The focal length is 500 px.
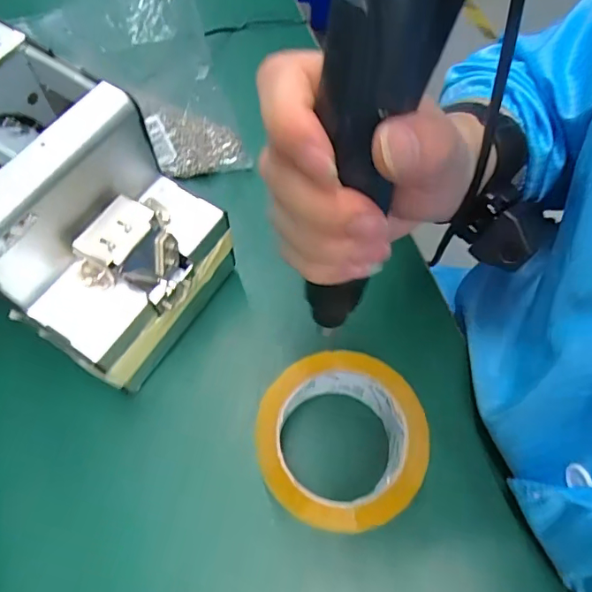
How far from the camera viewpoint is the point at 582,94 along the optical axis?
29.4cm

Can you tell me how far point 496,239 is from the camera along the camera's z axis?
0.290 meters

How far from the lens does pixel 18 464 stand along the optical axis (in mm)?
335

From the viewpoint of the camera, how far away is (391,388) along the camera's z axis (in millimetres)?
315

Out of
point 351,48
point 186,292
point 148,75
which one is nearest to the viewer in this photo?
point 351,48

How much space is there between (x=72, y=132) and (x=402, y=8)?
7.81 inches

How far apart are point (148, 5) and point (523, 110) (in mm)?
253

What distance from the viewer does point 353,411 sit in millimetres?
357

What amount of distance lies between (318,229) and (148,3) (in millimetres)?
244

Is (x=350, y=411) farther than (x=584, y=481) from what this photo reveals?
Yes

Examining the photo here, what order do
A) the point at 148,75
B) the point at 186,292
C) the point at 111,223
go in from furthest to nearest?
the point at 148,75 > the point at 186,292 > the point at 111,223

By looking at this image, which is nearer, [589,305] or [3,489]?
[589,305]

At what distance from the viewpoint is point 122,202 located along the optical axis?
30.1 cm

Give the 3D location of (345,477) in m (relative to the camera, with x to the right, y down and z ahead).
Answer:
(0.033, 0.122, 0.335)

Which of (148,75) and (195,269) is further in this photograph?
(148,75)

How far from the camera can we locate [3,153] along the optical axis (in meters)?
0.284

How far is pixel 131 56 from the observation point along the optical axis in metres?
0.385

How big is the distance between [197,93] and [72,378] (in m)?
0.251

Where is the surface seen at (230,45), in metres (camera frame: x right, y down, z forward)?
(-0.066, -0.250, 0.499)

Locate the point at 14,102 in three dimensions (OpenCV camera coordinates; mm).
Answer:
(-179, -123, 318)

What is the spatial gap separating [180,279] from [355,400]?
150mm

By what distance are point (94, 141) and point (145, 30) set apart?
131 millimetres

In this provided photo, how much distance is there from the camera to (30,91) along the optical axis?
0.321 meters
